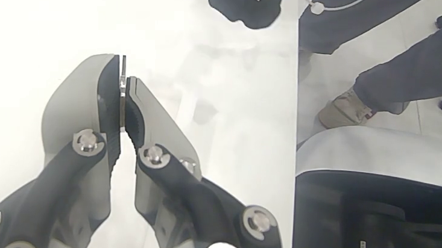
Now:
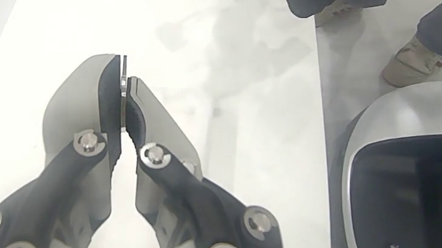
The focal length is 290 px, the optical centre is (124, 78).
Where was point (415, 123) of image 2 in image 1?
[348, 159]
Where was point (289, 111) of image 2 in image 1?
[265, 117]
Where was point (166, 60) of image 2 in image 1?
[153, 45]
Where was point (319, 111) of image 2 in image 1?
[293, 122]
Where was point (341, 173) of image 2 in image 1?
hidden
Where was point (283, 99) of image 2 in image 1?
[261, 105]
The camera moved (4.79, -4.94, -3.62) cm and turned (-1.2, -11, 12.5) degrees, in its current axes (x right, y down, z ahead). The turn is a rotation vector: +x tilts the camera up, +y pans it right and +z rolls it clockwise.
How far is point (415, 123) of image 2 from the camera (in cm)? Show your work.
Match in image 1: (348, 159)
Lens distortion: too large to triangulate
Depth ≈ 56.9 cm
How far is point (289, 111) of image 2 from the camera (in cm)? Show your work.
Match in image 1: (265, 117)
Lens distortion: small
Corrected for the turn = (265, 117) rotated by (1.2, 11, -12.5) degrees = (347, 74)
Disparity in x = 347 − 289 = 58 px
Pixels from centre = 347 − 124 = 223 px
Depth = (focal length × move right − pixels from centre × move ahead) / disparity = (290 × 4.79 − 223 × (-3.62)) / 58 = (1389.1 − (-807.26)) / 58 = 2196.36 / 58 = 37.9 cm
